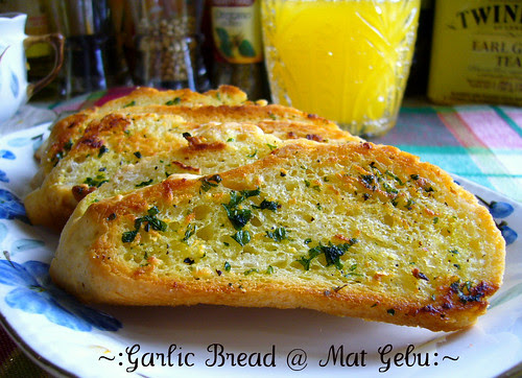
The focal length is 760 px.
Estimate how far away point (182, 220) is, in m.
0.282
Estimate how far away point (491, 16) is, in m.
0.527
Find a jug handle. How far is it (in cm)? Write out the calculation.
Pixel: (57, 58)
Opposite edges: (29, 97), (52, 33)
Size in pixels = sqrt((52 - 29)^2 + (97 - 33)^2) = 68 px
Physical size ≈ 4.0 cm
Depth = focal length * physical size / size in pixels = 760 * 4.0 / 68 = 44.7 cm
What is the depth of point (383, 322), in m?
0.265
